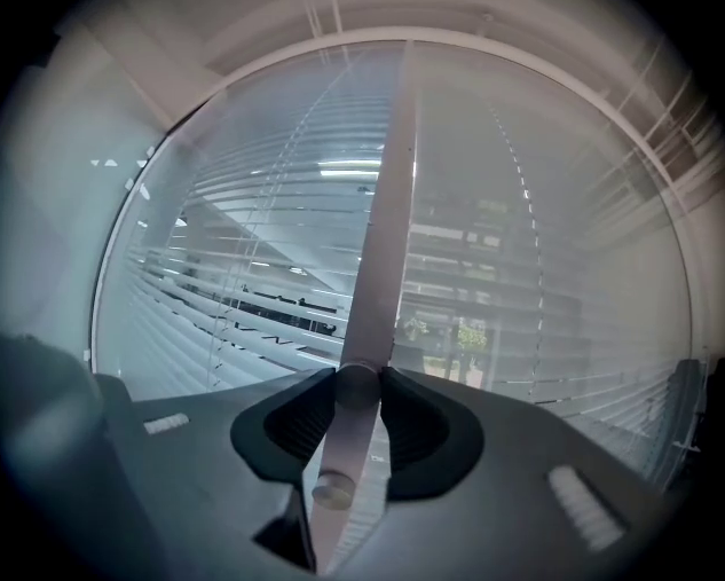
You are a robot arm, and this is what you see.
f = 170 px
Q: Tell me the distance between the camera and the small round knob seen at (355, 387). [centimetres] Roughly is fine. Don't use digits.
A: ten centimetres
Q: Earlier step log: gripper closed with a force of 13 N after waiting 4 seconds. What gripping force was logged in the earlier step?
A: The logged gripping force was 13 N.
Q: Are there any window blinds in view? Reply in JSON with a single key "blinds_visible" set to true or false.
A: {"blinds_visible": true}
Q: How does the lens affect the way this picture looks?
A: It gives a strong fisheye distortion, with curved lines and dark corners.
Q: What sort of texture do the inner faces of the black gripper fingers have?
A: Ridged, with parallel grooves
